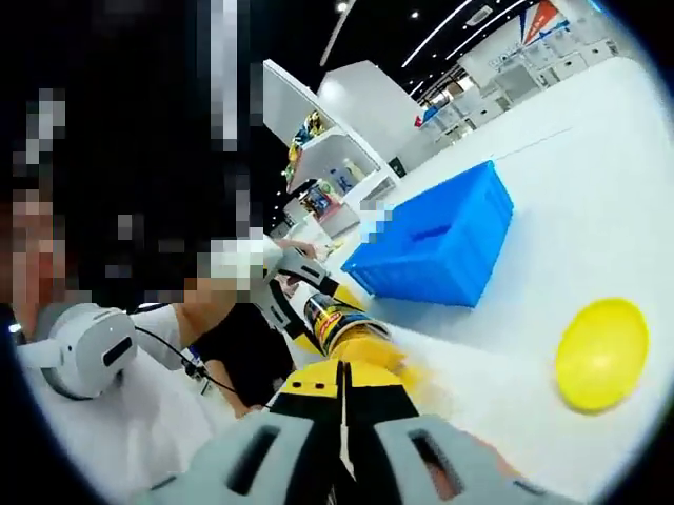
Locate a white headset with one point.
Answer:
[79,347]

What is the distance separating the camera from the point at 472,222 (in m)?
0.181

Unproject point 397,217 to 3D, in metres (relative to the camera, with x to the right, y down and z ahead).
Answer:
(0.091, -0.069, 0.410)

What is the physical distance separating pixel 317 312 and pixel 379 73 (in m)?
3.934

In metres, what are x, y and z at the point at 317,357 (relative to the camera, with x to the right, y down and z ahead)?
(-0.053, 0.174, 0.342)

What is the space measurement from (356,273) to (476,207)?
0.637ft

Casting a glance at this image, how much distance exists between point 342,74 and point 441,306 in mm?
3514

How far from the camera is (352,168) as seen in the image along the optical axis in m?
1.315

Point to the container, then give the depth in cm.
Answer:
[339,324], 21.3 cm

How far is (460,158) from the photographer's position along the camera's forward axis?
64.2cm

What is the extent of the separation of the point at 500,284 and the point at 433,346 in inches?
3.43

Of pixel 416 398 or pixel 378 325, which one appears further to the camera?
pixel 378 325

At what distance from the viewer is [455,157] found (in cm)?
70.3

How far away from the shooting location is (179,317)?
365mm

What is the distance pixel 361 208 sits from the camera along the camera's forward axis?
1191 millimetres

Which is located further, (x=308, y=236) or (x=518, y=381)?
(x=308, y=236)

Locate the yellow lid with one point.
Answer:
[600,352]

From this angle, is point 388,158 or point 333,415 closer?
point 333,415

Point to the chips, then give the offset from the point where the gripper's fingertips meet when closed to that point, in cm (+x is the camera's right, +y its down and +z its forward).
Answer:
(392, 363), offset (2.0, 2.4, 1.8)

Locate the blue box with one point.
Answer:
[437,247]

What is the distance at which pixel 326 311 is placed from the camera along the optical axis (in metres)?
0.266

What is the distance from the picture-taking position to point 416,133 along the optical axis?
2.516 metres
